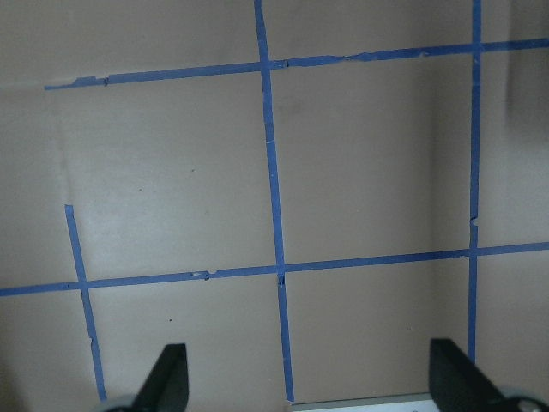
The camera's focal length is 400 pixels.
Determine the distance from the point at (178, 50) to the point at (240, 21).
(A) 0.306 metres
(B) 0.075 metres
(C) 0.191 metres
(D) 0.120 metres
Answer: (B)
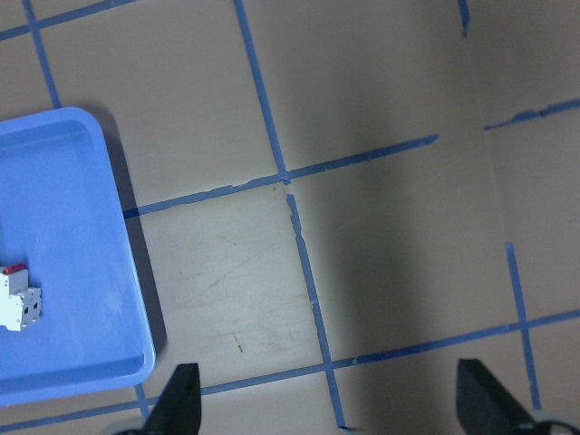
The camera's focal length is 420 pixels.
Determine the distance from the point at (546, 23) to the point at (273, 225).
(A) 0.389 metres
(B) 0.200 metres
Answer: (A)
